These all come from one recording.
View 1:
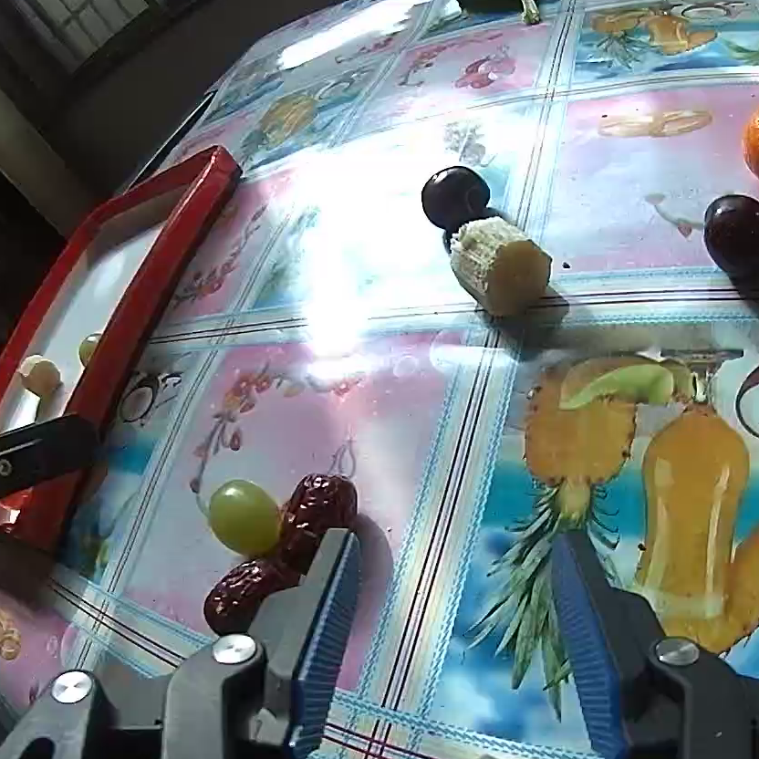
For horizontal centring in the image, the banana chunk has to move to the left.
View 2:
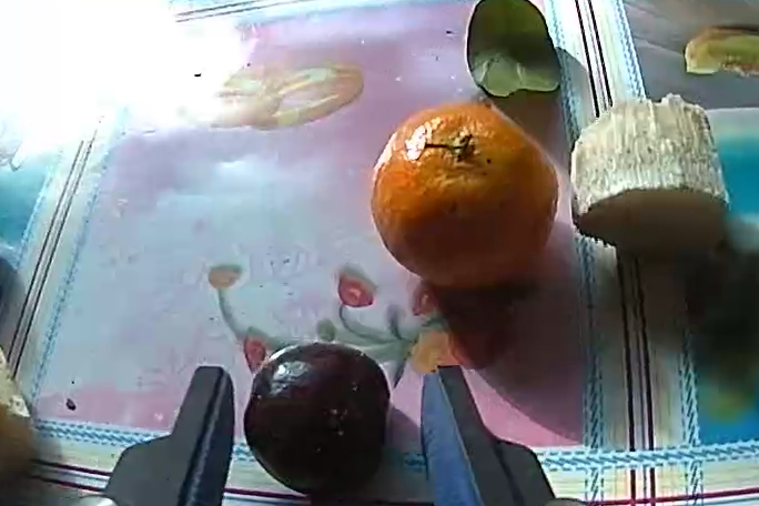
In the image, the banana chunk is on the right.
